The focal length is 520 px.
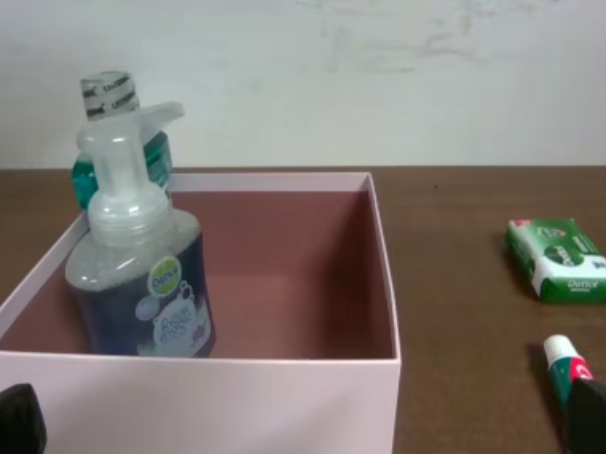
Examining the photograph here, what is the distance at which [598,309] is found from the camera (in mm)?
386

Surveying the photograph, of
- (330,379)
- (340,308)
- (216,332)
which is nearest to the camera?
(330,379)

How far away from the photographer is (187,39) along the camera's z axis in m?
0.569

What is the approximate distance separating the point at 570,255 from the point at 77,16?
21.41 inches

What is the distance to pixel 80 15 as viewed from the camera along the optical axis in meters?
0.560

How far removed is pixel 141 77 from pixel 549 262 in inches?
18.41

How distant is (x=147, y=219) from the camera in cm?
26.8

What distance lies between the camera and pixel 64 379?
0.736ft

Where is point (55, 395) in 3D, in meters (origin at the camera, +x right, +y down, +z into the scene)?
(-0.112, 0.076, 0.231)

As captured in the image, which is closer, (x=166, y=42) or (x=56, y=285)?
(x=56, y=285)

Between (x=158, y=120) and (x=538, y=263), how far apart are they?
29.4cm

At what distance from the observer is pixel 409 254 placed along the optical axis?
0.459 metres

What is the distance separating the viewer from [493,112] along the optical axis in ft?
1.966

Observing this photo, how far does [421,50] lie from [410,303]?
0.309 metres

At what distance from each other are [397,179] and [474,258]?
0.571ft

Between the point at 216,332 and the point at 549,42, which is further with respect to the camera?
the point at 549,42

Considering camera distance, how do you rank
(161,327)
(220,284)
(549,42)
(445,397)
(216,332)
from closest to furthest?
(161,327) < (445,397) < (216,332) < (220,284) < (549,42)

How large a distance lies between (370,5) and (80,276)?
42.9cm

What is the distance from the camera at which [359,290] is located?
40.7 cm

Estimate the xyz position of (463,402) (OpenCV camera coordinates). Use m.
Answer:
(0.096, 0.105, 0.312)

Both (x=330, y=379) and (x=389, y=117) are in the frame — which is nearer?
(x=330, y=379)

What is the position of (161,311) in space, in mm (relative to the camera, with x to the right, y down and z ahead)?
(-79, 47, 287)

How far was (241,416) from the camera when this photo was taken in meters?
0.230
